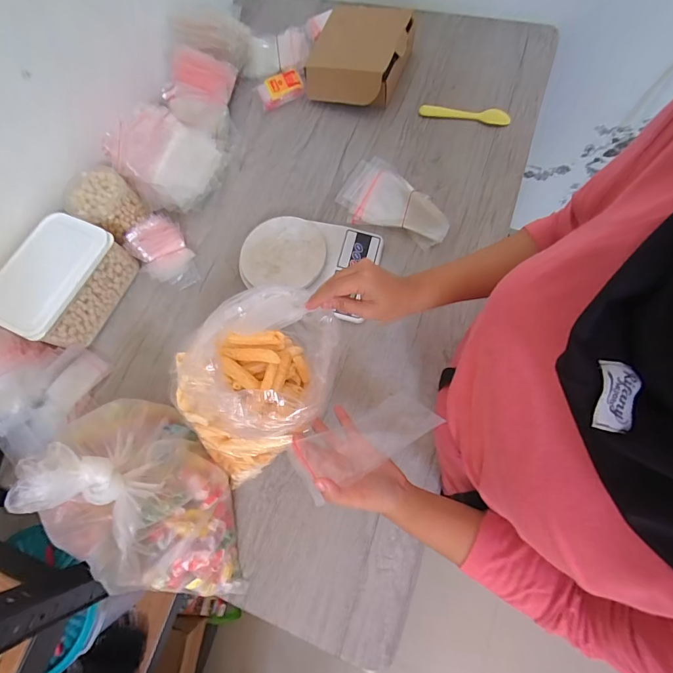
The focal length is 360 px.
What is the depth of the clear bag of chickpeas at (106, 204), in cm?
59.3
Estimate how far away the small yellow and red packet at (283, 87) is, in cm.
68.7
